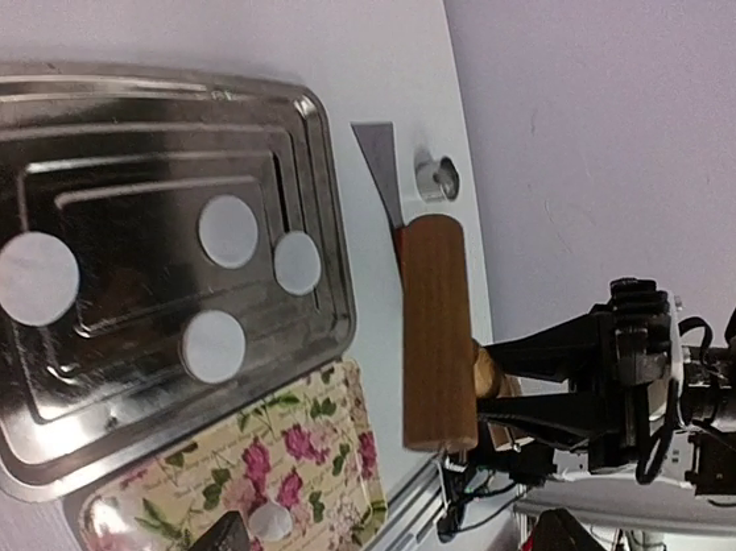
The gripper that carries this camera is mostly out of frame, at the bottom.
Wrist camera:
gripper has to go left to reach the metal tray at (111, 154)?

yes

Would lining up on the floral board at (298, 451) mean heading right?

no

How far away along the pointing direction is the metal tray at (111, 154) from the gripper fingertips? Use inches. Reply in plain English.

In the gripper's forward direction, the gap from the tips to the metal tray at (111, 154) measures 7.8 inches.

Would the floral board remain out ahead of the end effector after it moves 20 inches forward?

no

In the wrist cam, what up/down offset separates the end effector's pointing axis from the metal tray at (111, 154)? Use inches. Reply in plain English.

The up/down move of the end effector in its own frame that lines it up with the metal tray at (111, 154) is 2.9 inches up.

